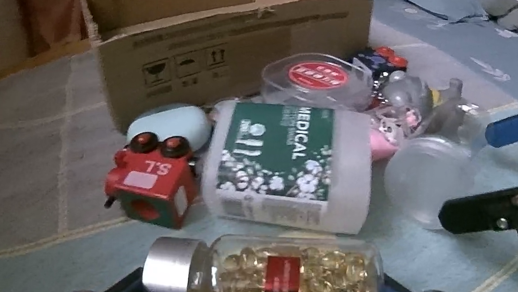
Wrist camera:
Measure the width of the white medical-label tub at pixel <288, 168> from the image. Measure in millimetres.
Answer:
In reality, the white medical-label tub at pixel <288, 168> is 83 millimetres wide.
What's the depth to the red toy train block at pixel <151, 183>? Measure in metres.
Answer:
The range from the camera to the red toy train block at pixel <151, 183> is 0.184 metres.
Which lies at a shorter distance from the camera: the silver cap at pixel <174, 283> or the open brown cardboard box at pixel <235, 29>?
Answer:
In this photo, of the silver cap at pixel <174, 283> and the open brown cardboard box at pixel <235, 29>, the one closer to the camera is the silver cap.
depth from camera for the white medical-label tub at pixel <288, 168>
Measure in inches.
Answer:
The camera sees the white medical-label tub at pixel <288, 168> at a depth of 6.7 inches.
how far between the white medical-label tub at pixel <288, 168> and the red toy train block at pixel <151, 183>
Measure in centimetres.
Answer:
The white medical-label tub at pixel <288, 168> and the red toy train block at pixel <151, 183> are 7.2 centimetres apart.
